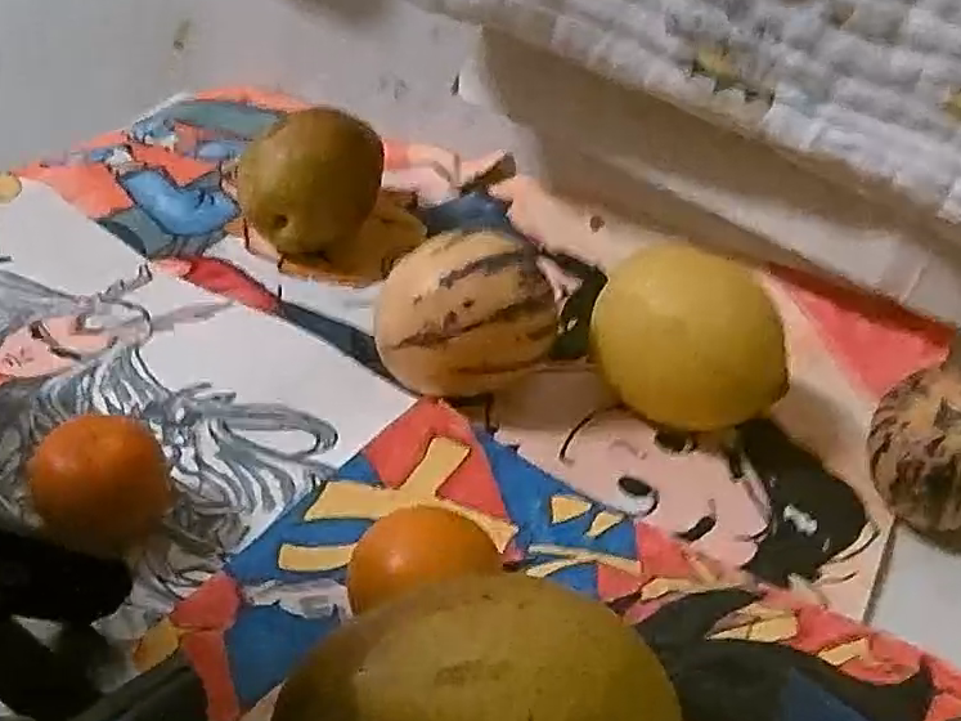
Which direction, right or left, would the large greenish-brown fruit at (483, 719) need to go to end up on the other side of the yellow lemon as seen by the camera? Right
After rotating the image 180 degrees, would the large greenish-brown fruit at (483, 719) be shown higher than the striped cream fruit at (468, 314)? Yes
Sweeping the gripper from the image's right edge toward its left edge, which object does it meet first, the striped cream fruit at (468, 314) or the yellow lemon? The yellow lemon
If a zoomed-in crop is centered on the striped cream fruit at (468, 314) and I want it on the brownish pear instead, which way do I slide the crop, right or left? Left
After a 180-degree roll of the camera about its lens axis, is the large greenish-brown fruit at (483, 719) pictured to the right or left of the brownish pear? Left
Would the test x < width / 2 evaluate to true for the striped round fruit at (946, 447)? No
